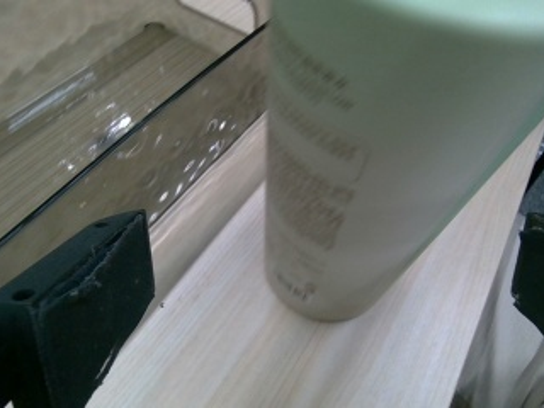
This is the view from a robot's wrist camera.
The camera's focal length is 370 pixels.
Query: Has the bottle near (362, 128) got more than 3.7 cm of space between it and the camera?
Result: yes
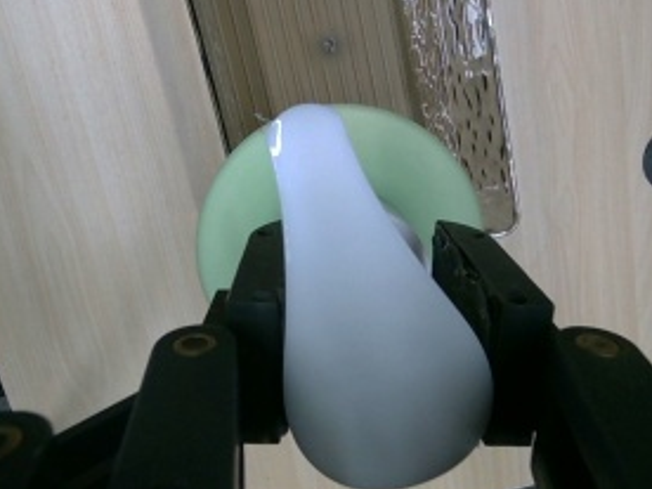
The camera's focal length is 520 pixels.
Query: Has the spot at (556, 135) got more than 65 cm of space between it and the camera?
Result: no
